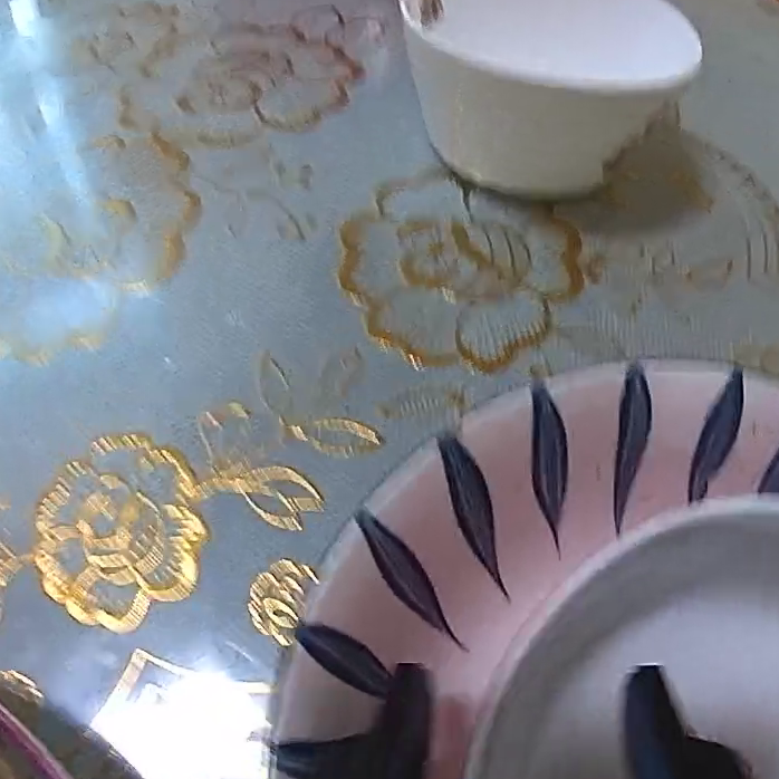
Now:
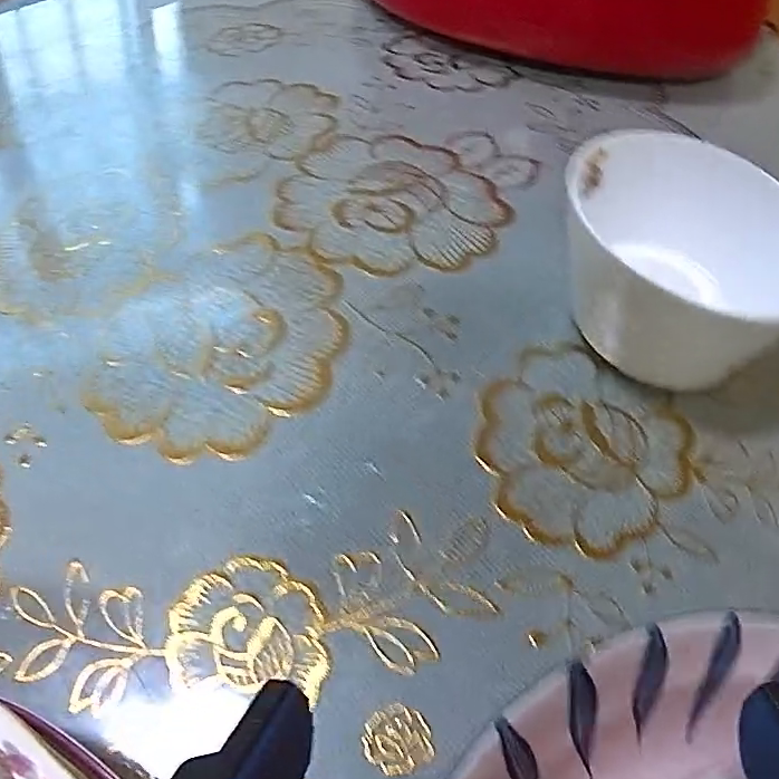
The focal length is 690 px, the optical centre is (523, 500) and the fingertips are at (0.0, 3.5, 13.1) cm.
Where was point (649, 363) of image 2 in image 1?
[516, 167]
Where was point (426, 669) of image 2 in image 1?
[311, 518]
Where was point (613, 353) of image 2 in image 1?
[477, 167]
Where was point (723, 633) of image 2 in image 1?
[627, 388]
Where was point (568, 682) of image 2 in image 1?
[441, 463]
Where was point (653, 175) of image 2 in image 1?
out of view
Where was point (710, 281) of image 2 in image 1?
[561, 66]
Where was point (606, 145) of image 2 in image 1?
out of view
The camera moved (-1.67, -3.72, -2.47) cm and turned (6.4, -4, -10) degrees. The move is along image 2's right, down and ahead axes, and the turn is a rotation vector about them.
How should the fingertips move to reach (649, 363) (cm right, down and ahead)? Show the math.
In image 1: (516, 167)
Lens distortion: too large to triangulate
Depth by eye: about 26.2 cm
Right of the camera: about 4.9 cm
Down from the camera: about -5.4 cm
From the fingertips = (right, down, depth) - fingertips = (4.9, -5.4, 26.2) - (0.0, 3.5, 13.1) = (4.9, -8.9, 13.1) cm
Is that point where the fingertips would close? no
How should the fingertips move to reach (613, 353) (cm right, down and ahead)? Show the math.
In image 1: (477, 167)
Lens distortion: too large to triangulate
Depth by eye: about 27.0 cm
Right of the camera: about 3.6 cm
Down from the camera: about -5.9 cm
From the fingertips = (right, down, depth) - fingertips = (3.6, -5.9, 27.0) - (0.0, 3.5, 13.1) = (3.6, -9.4, 13.9) cm
Is that point where the fingertips would close? no
